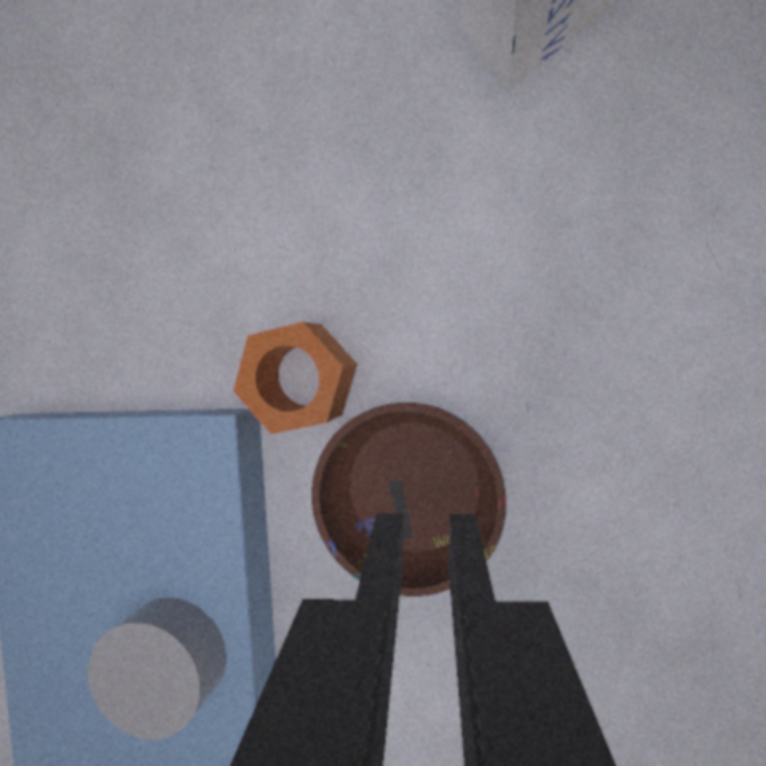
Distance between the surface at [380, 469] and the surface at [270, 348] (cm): 6.4
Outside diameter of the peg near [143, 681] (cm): 4.5
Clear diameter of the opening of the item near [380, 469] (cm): 6.6
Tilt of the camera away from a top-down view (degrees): 14
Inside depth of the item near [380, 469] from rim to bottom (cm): 1.7
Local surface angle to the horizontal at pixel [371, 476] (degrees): 0
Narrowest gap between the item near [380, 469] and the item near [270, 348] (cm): 0.5
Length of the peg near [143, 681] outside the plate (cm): 1.8
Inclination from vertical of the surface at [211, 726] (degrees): 90
